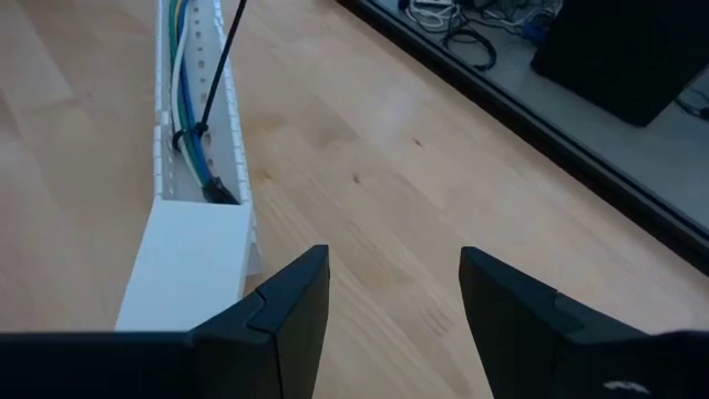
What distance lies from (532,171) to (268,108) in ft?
0.811

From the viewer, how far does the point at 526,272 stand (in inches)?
10.28

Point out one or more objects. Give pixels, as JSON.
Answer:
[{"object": "cables", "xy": [191, 140]}, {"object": "ziptie", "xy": [217, 72]}]

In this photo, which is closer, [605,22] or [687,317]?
[687,317]

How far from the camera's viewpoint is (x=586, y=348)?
5.4cm

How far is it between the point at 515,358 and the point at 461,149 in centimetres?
27.9

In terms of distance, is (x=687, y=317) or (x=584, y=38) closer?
(x=687, y=317)

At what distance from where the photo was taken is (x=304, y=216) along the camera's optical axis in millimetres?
267

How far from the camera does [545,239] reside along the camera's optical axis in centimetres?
28.1

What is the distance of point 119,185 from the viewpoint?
259mm

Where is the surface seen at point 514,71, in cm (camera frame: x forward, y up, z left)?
(171.4, 61.7, -75.0)

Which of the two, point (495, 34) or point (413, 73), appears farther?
point (495, 34)

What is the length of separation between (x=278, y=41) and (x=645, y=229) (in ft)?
1.286

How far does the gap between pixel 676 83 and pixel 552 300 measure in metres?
1.829

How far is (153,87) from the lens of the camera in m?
0.322

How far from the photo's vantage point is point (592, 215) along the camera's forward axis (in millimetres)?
302

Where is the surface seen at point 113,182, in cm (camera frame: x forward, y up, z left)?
(26.0, 1.4, 17.7)

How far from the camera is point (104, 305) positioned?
0.211m
